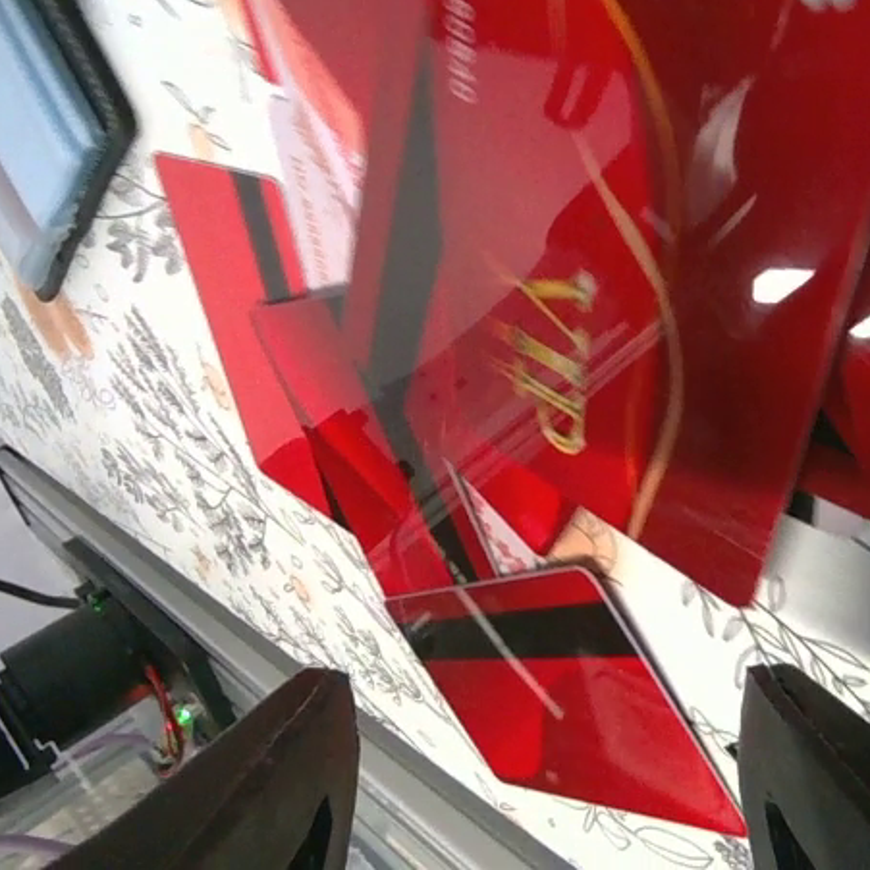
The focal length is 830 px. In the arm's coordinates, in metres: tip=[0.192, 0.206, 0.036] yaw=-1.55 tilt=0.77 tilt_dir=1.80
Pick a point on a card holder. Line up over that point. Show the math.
Card holder: pixel (10, 80)
Spot straight below the gripper: (694, 587)
Gap right in the picture ≈ -0.187 m
Gap up in the picture ≈ 0.044 m
Picture right, in the arm's axes = (cos(yaw), sin(yaw)) = (cos(-1.55), sin(-1.55)) = (0.021, -1.000)
Picture up, in the arm's axes = (-sin(yaw), cos(yaw)) = (1.000, 0.021)
Move = gap right × picture right + gap up × picture up = -0.187 × (0.021, -1.000) + 0.044 × (1.000, 0.021) = (0.040, 0.188) m
Goal = tip + move = (0.192, 0.206) + (0.040, 0.188) = (0.232, 0.394) m
Length of the move = √(0.040² + 0.188²) = 0.192 m
Lined up to begin with (within 0.02 m)? 0.192 ≥ 0.02, so no
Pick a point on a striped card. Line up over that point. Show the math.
Striped card: pixel (570, 687)
Spot straight below the gripper: (694, 587)
Gap right in the picture ≈ -0.026 m
Gap up in the picture ≈ -0.046 m
Picture right, in the arm's axes = (cos(yaw), sin(yaw)) = (cos(-1.55), sin(-1.55)) = (0.021, -1.000)
Picture up, in the arm's axes = (-sin(yaw), cos(yaw)) = (1.000, 0.021)
Move = gap right × picture right + gap up × picture up = -0.026 × (0.021, -1.000) + (-0.046) × (1.000, 0.021) = (-0.047, 0.025) m
Goal = tip + move = (0.192, 0.206) + (-0.047, 0.025) = (0.145, 0.231) m
Length of the move = √((-0.047)² + 0.025²) = 0.053 m
Lined up to begin with (within 0.02 m)? 0.053 ≥ 0.02, so no
